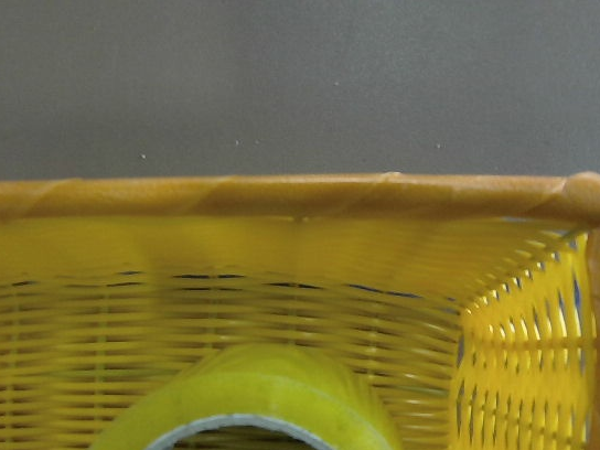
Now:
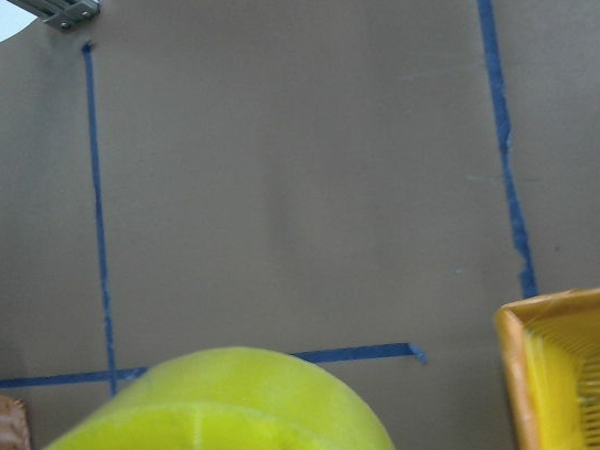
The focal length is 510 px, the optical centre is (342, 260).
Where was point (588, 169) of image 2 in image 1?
[14, 20]
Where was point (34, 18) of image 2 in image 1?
out of view
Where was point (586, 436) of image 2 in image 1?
out of view
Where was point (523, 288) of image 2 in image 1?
out of view
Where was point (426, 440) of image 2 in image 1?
out of view
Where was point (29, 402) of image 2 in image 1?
out of view
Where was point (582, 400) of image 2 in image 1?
out of view
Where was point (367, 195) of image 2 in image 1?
out of view
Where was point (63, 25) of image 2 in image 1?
out of view
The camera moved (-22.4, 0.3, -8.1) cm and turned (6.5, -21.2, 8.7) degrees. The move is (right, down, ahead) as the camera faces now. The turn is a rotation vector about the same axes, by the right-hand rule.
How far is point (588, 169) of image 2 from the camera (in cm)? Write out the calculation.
Match in image 1: (14, 20)
Lens distortion: small
With the camera's turn undone = (14, 20) rotated by (-6.5, 21.2, -8.7) degrees = (223, 146)
Shift in x = 223 - 588 = -365 px
Pixels from centre = 223 - 342 = -119 px
Depth = (focal length × move right - pixels from centre × move ahead) / shift = (510 × (-22.4) - (-119) × (-8.1)) / (-365) = (-11424 - 963.9) / (-365) = -12387.9 / (-365) = 33.9 cm
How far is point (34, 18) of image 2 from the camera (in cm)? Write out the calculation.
Match in image 1: out of view, so can't triangulate
Depth ≈ 58.5 cm
